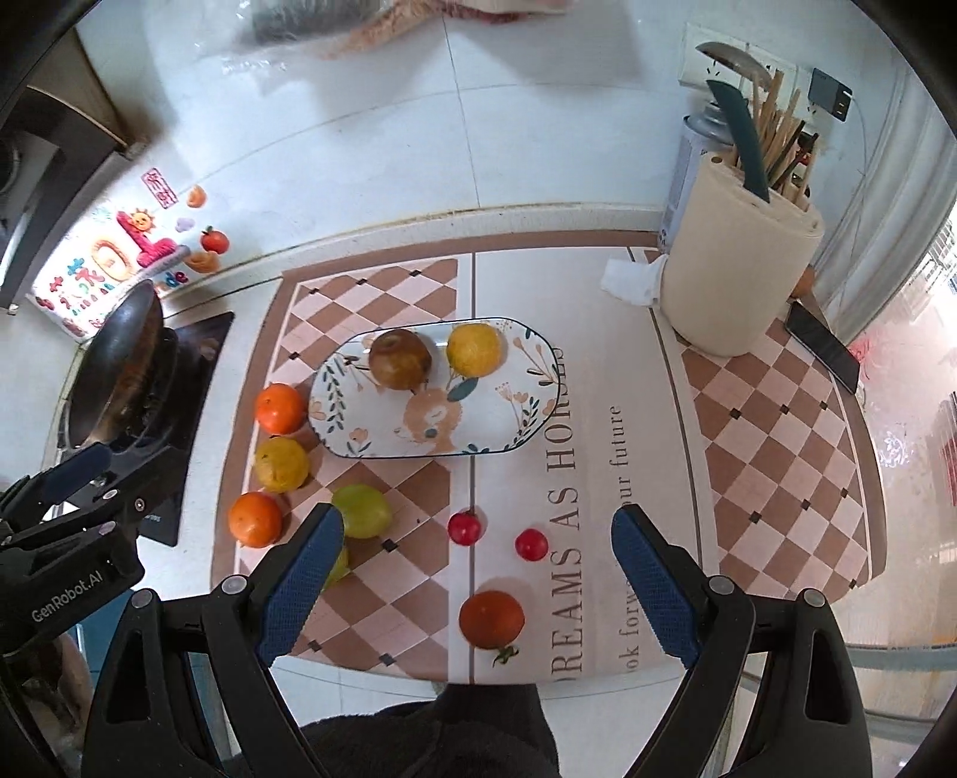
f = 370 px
Q: Is the yellow citrus's pixel column index in the image lower than the crumpled tissue's?
A: yes
Q: To move the view from the yellow citrus over to the crumpled tissue, should the frame pan right or left?
A: right
Q: When a scanner sweeps this picture from top to bottom, does it reach the brown-red apple later than the larger tomato @ x=492, y=618?
A: no
